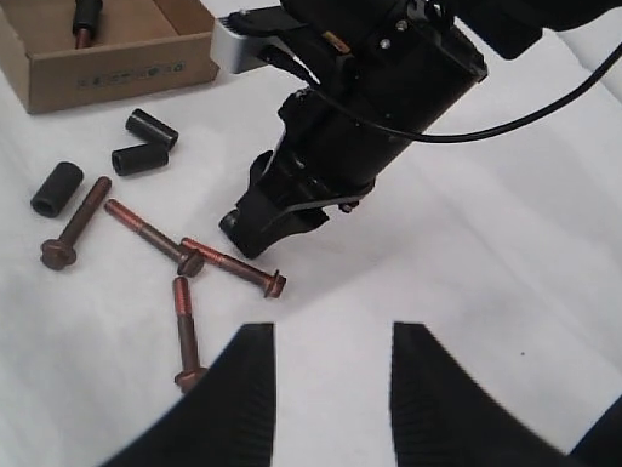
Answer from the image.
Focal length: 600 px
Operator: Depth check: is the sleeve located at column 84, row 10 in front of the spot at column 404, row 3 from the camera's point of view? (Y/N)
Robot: N.
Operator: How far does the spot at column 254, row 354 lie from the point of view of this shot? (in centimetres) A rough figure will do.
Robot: Around 10 centimetres.
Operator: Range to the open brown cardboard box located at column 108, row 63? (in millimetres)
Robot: Around 383 millimetres.
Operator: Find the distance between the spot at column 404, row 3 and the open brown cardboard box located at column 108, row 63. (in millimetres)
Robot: Around 215 millimetres.
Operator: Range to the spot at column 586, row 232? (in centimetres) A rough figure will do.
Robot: Around 55 centimetres.
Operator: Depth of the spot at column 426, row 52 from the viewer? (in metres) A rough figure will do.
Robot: Around 0.26 metres.
